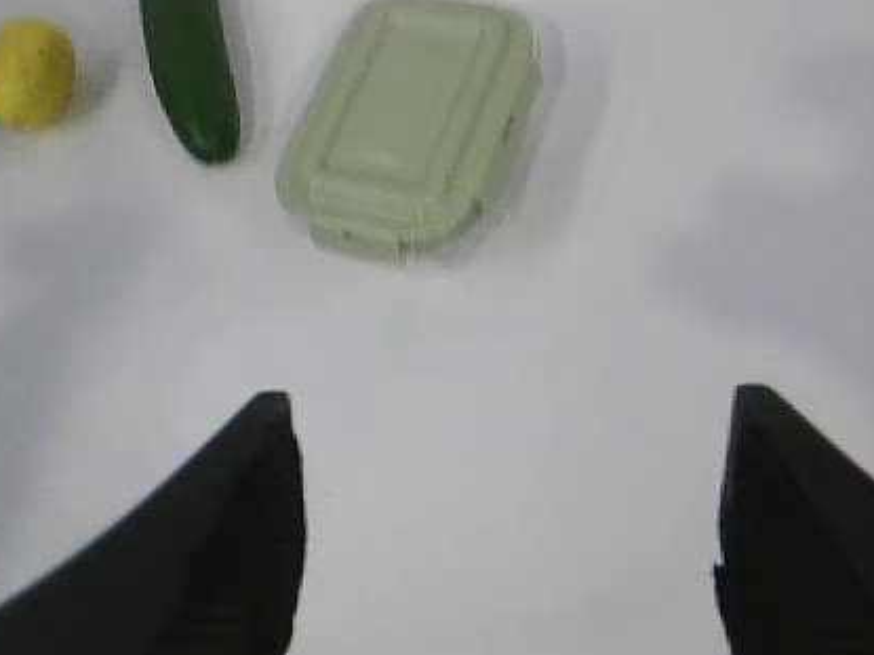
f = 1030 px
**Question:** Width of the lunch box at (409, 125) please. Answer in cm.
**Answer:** 10.7 centimetres.

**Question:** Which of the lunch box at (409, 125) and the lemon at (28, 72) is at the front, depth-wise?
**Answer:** The lunch box.

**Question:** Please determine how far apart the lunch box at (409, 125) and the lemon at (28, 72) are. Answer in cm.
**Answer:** 23.3 centimetres.

